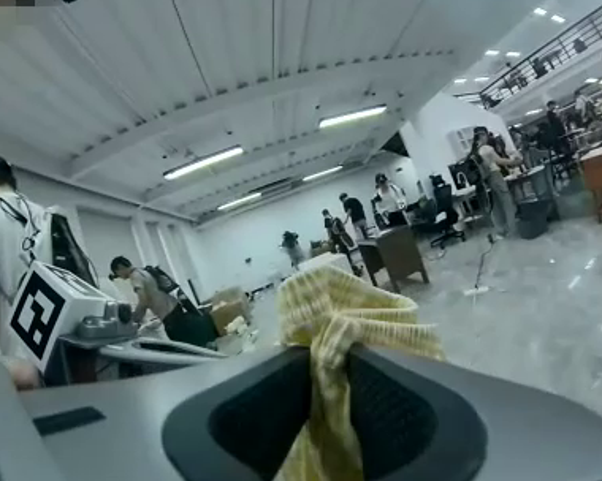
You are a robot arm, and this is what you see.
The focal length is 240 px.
The distance from the camera to the surface at (347, 151) minus the distance to the surface at (545, 155) comes out to 8 ft.
From the viewpoint of this photo, the surface at (244, 51) is 6 ft away.
The depth of the surface at (228, 255) is 17 ft.
The 3D distance between the surface at (545, 155) and the cloth at (325, 371) comes to 15 ft.
The straight-line distance between the surface at (347, 151) and the surface at (474, 359) is 15 ft.
Seen from the camera, the surface at (474, 359) lies at a depth of 4 ft.
